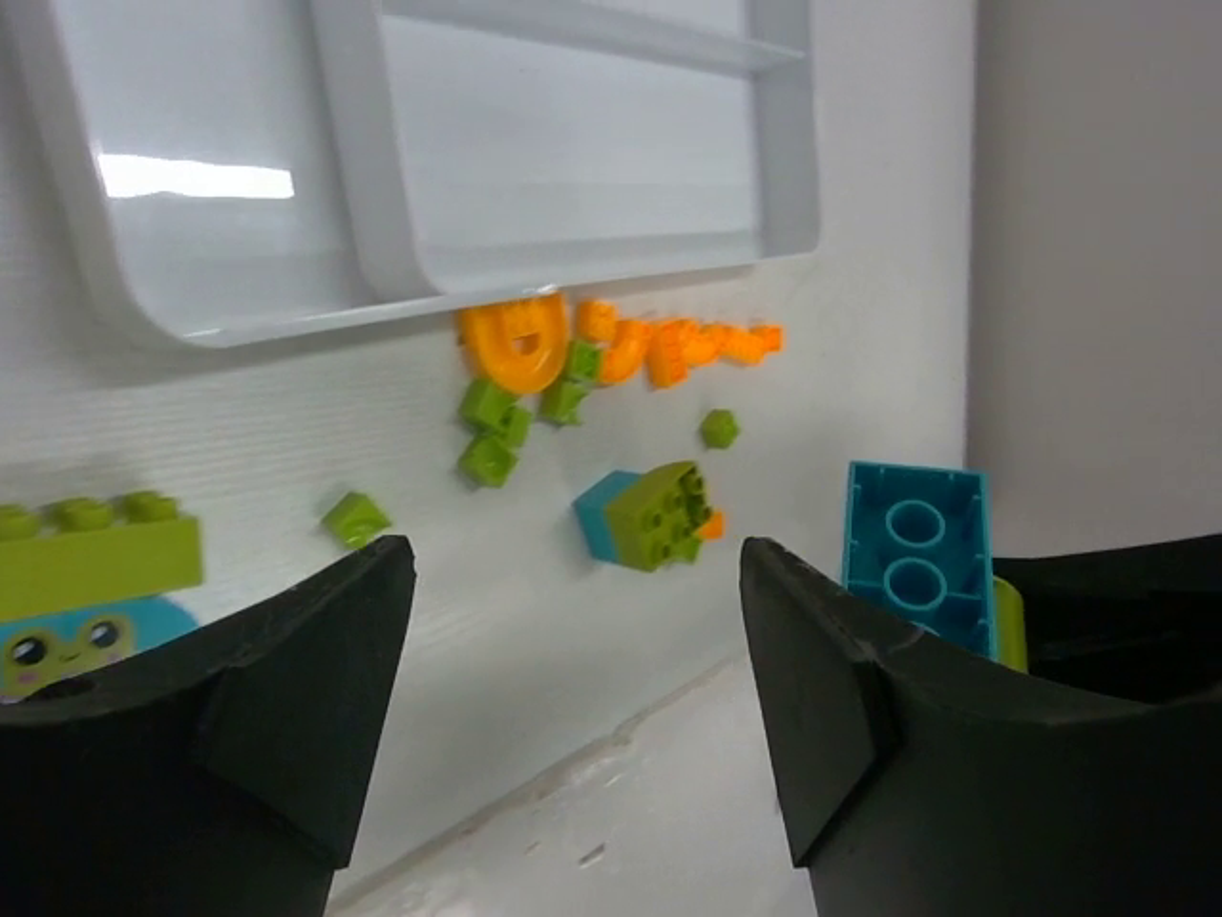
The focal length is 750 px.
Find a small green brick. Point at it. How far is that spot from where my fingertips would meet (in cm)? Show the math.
Where the fingertips would meet: pixel (585, 550), depth ≈ 14.9 cm
Small green brick: pixel (354, 520), depth ≈ 25.7 cm
Forward = object depth - fingertip depth = 25.7 - 14.9 = 10.8 cm
Right of the fingertips ≈ -8.4 cm
Down from the fingertips ≈ 0.1 cm
Distance = √(forward² + right² + down²) = √(10.8² + (-8.4)² + 0.1²) = 13.7 cm
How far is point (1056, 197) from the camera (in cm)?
65.7
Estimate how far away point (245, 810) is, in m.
0.081
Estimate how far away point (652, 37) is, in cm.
32.3
